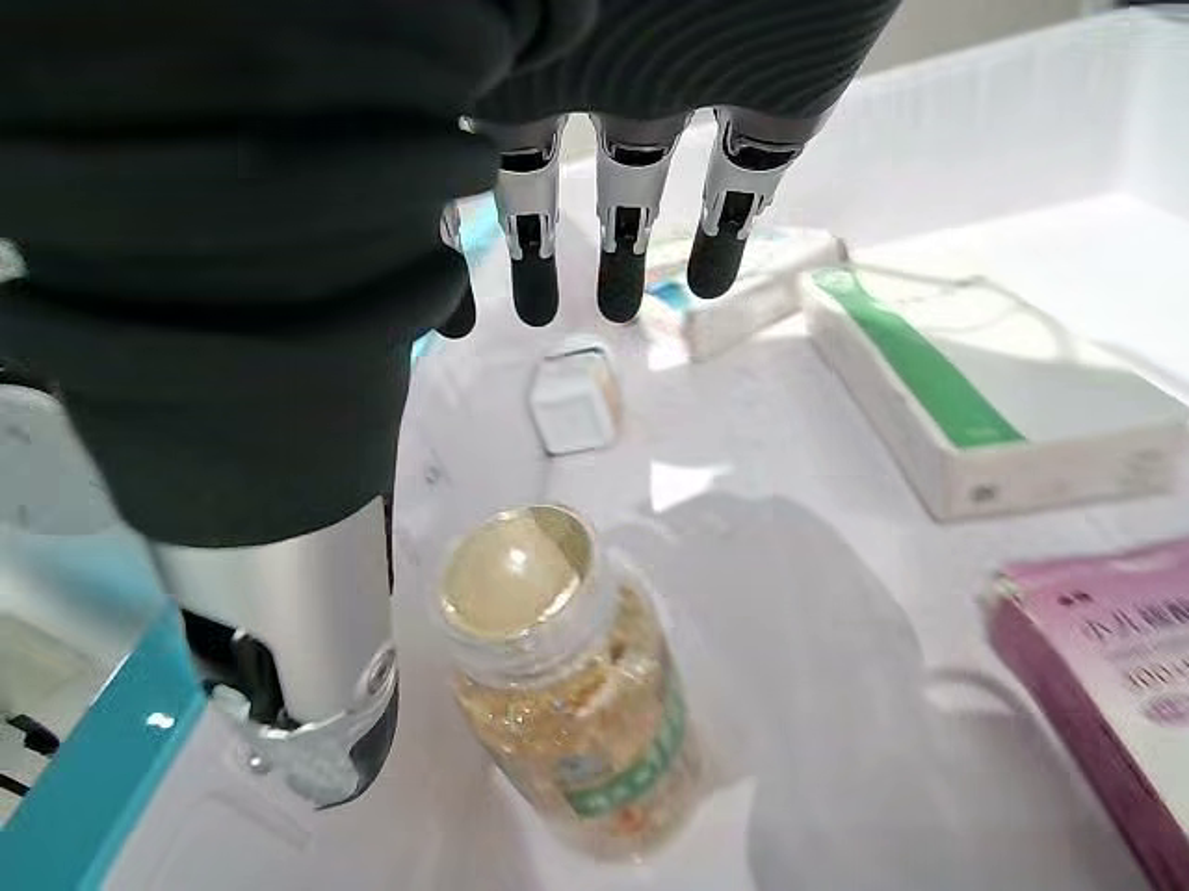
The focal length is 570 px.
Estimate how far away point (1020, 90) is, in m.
0.329
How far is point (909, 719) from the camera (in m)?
0.178
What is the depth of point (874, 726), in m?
0.180
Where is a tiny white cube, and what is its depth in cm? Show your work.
Position in the image: (571, 400)
Endpoints: (528, 403), (618, 389)
Span in the image = sqrt((618 - 528)**2 + (403 - 389)**2) = 91 px
Real span ~ 5.4 cm
Distance from the camera = focal length * real span / span in the image = 570 * 5.4 / 91 = 33.8 cm
